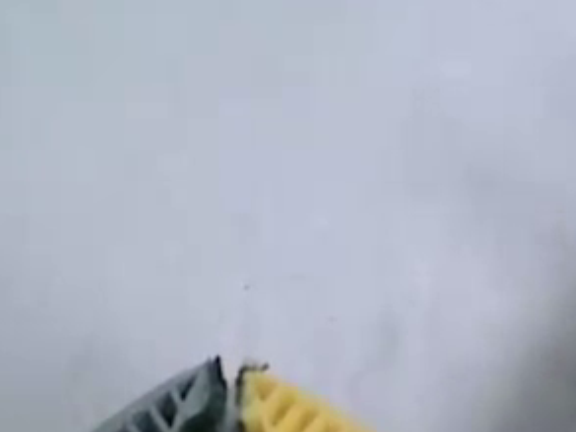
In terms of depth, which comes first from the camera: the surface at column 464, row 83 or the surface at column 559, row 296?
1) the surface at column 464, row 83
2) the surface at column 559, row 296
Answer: 2) the surface at column 559, row 296
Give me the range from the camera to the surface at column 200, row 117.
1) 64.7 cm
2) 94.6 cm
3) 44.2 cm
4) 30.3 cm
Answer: 4) 30.3 cm
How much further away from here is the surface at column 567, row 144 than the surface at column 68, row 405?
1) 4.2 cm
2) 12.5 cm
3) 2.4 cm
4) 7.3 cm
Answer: 1) 4.2 cm
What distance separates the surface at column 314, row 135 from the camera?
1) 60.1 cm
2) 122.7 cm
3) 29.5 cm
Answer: 3) 29.5 cm
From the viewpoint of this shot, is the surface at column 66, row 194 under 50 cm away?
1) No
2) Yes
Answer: 2) Yes
